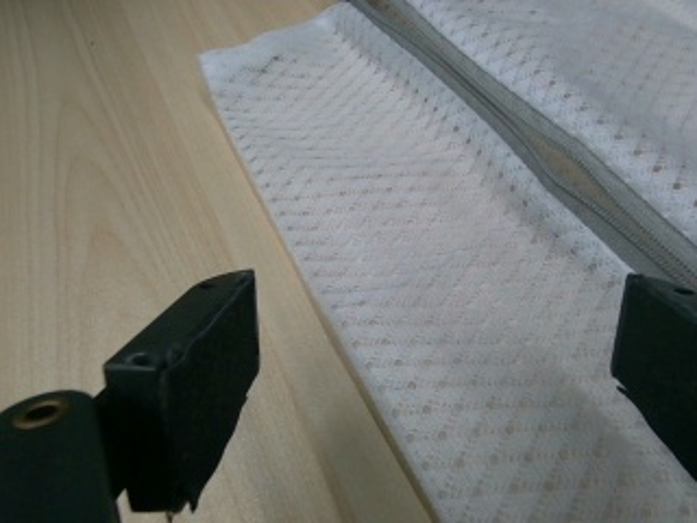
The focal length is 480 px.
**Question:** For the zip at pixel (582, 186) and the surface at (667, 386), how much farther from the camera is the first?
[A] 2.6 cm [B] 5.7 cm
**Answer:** B

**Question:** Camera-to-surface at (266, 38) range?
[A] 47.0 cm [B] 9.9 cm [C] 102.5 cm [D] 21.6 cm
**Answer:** D

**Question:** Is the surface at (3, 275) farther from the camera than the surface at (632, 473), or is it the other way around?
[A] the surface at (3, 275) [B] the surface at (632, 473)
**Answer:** A

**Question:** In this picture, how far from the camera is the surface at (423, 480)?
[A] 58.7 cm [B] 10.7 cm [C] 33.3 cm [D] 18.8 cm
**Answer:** B

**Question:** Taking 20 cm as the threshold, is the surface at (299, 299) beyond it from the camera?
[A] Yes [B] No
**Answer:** B

